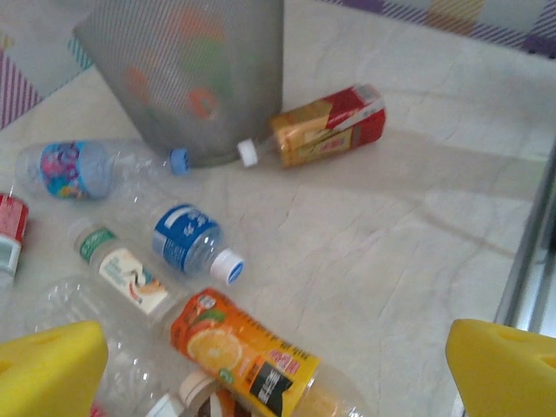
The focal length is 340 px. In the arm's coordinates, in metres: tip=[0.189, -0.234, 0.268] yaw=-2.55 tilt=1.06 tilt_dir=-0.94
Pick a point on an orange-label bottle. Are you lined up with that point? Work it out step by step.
Orange-label bottle: at (269, 371)
Going straight down, the gripper lands at: (294, 404)
Gap right in the image ≈ -0.018 m
Gap up in the image ≈ 0.023 m
Image right, in the arm's axes = (cos(yaw), sin(yaw)) = (cos(-2.55), sin(-2.55)) = (-0.830, -0.558)
Image up, in the arm's axes = (-sin(yaw), cos(yaw)) = (0.558, -0.830)
Move = gap right × image right + gap up × image up = -0.018 × (-0.830, -0.558) + 0.023 × (0.558, -0.830) = (0.028, -0.009) m
Goal = tip + move = (0.189, -0.234) + (0.028, -0.009) = (0.217, -0.243) m
Length of the move = √(0.028² + (-0.009)²) = 0.029 m
Lined up (within 0.02 m)? 0.029 ≥ 0.02, so no
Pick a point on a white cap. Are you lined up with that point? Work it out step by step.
White cap: at (227, 268)
Going straight down, the gripper lands at: (294, 404)
Gap right in the image ≈ -0.060 m
Gap up in the image ≈ 0.117 m
Image right, in the arm's axes = (cos(yaw), sin(yaw)) = (cos(-2.55), sin(-2.55)) = (-0.830, -0.558)
Image up, in the arm's axes = (-sin(yaw), cos(yaw)) = (0.558, -0.830)
Move = gap right × image right + gap up × image up = -0.060 × (-0.830, -0.558) + 0.117 × (0.558, -0.830) = (0.115, -0.064) m
Goal = tip + move = (0.189, -0.234) + (0.115, -0.064) = (0.304, -0.298) m
Length of the move = √(0.115² + (-0.064)²) = 0.132 m
Lined up (within 0.02 m)? 0.132 ≥ 0.02, so no
